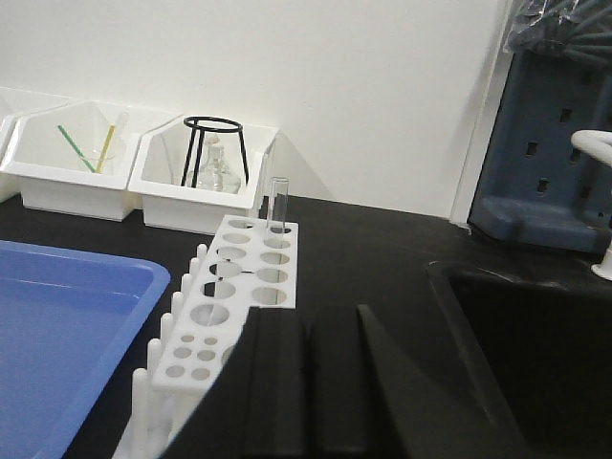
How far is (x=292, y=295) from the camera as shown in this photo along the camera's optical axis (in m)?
0.32

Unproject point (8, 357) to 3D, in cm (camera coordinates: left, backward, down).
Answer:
(22.9, -36.7, 10.9)

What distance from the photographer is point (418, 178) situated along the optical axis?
0.80m

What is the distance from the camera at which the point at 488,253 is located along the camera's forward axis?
0.69m

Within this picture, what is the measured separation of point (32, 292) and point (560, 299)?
0.61 metres

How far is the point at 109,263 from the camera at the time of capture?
46.0 cm

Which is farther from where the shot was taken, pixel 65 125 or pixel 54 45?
pixel 54 45

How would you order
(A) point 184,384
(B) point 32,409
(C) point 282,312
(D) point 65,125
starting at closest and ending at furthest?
(C) point 282,312 → (A) point 184,384 → (B) point 32,409 → (D) point 65,125

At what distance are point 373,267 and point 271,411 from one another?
53.6 cm

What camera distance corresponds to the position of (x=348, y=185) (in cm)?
81.4

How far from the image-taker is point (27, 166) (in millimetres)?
587

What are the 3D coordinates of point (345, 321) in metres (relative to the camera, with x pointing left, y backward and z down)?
(-0.009, -0.107, 0.024)

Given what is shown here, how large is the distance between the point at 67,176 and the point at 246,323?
55.9 centimetres

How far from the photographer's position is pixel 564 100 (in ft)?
2.37

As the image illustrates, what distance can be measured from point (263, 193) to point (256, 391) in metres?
0.62

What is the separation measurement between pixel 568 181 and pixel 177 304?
672 millimetres

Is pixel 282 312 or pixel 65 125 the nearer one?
pixel 282 312

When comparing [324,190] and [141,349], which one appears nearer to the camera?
[141,349]

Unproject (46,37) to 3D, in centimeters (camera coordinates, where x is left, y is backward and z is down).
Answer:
(41.1, -75.4, -28.0)

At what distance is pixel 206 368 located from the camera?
246 mm

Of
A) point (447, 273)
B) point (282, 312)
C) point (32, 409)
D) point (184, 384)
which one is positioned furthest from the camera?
point (447, 273)

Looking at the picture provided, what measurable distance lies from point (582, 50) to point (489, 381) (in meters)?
0.48

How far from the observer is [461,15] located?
2.349 feet
